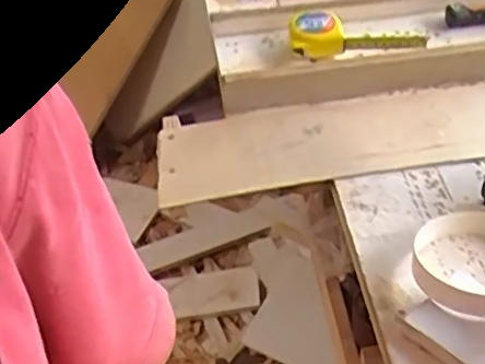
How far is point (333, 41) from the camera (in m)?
0.803
